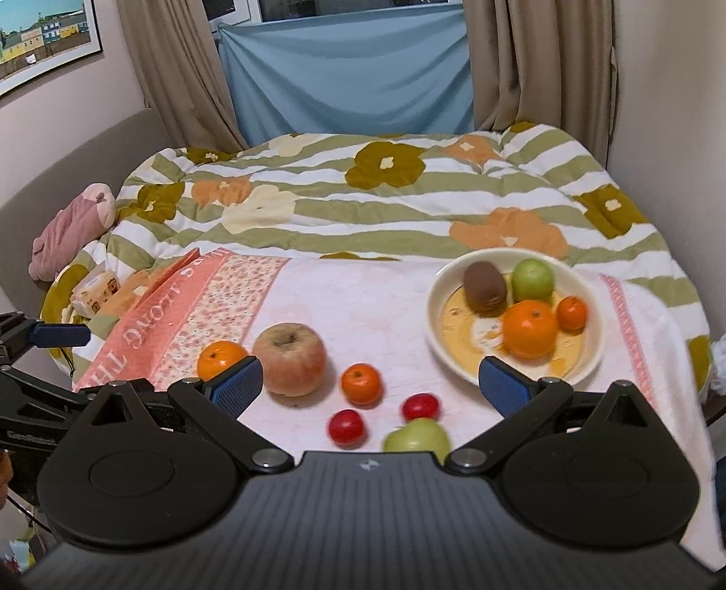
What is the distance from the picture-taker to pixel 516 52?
896mm

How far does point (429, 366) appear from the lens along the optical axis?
1.054 ft

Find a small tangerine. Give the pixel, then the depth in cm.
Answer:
[572,312], 30.2 cm

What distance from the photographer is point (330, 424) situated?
0.269m

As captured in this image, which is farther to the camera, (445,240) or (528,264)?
(445,240)

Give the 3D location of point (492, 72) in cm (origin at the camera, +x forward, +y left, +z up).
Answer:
(102.1, -46.2, 77.5)

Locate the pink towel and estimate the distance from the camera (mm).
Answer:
(363, 300), 401 mm

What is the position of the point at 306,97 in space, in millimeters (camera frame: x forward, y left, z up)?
(1406, 291, 861)

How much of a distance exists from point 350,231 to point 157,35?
55.03 inches

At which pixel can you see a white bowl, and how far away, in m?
(586, 359), 0.270 m

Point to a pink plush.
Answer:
(73, 227)

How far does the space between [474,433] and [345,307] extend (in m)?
0.205

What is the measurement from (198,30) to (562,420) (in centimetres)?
171.8

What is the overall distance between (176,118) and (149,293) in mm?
1416

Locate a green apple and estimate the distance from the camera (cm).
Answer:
(533, 280), 32.6 cm

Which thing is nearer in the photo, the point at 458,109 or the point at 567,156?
the point at 567,156

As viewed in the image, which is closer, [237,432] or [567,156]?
[237,432]

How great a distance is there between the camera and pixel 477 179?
33.49 inches

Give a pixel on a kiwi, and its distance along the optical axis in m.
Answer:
(484, 286), 0.341 m

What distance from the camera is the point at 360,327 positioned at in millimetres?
370

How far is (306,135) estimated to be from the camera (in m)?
1.238

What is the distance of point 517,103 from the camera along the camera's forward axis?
3.368 feet

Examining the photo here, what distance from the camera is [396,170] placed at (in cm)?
95.3
